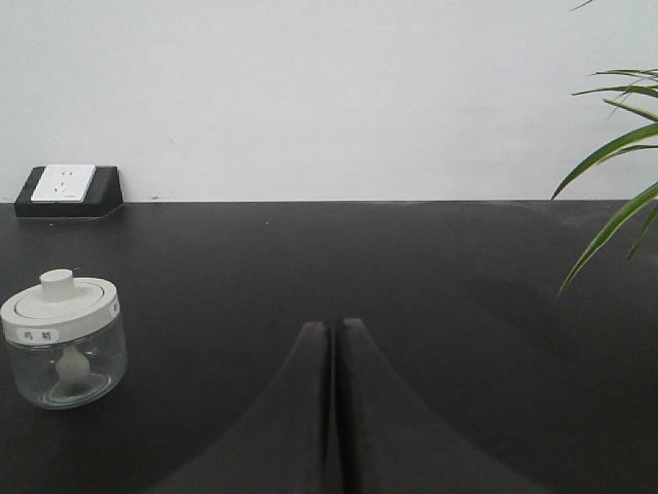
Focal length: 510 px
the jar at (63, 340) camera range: 37 cm
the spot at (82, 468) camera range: 34 cm
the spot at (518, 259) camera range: 67 cm
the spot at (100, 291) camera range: 41 cm
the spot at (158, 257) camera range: 69 cm
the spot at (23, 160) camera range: 92 cm
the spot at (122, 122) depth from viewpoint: 90 cm
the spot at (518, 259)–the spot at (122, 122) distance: 69 cm
